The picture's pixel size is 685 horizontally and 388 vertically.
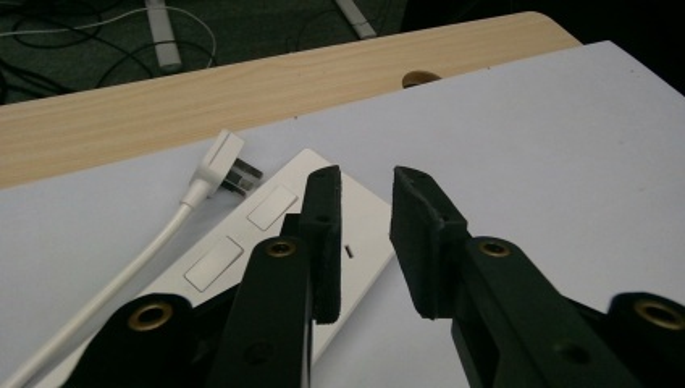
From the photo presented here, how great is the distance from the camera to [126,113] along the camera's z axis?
27.6 centimetres

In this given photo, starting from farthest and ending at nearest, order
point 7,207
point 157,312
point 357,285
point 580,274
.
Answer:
point 580,274 → point 7,207 → point 357,285 → point 157,312

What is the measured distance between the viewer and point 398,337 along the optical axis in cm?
19.4

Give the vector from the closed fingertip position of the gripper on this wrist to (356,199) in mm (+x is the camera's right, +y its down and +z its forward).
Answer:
(-2, -4, 96)

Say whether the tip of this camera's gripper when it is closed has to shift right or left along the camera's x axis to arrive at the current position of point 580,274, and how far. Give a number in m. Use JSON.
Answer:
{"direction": "right", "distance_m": 0.149}

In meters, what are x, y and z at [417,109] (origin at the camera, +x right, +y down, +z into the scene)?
(0.063, -0.071, 0.294)

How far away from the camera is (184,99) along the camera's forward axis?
11.53 inches

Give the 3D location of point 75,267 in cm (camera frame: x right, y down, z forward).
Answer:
(-14.7, 4.0, 19.1)

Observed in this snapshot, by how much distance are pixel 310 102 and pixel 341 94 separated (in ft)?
0.104

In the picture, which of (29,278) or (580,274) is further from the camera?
(580,274)

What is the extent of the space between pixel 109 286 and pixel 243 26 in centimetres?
138.9

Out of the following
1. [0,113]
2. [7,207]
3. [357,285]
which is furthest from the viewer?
[0,113]

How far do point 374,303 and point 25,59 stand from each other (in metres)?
1.481

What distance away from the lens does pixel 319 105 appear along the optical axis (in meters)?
0.312

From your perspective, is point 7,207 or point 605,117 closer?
point 7,207

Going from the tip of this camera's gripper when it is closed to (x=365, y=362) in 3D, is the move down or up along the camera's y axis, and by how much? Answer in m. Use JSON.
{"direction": "down", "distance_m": 0.082}

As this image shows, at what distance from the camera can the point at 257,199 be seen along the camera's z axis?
0.660 ft

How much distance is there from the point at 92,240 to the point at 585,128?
0.389 m

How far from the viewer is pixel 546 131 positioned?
0.991ft

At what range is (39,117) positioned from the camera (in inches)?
10.35

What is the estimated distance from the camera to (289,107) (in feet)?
1.005

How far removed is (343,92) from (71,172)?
0.728 ft

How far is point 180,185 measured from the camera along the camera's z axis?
227 millimetres

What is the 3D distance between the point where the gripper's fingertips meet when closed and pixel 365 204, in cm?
9.5

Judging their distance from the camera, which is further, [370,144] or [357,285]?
[370,144]

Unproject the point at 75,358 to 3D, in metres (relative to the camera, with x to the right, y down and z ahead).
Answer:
(-0.115, 0.070, 0.149)

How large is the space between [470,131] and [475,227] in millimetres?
90
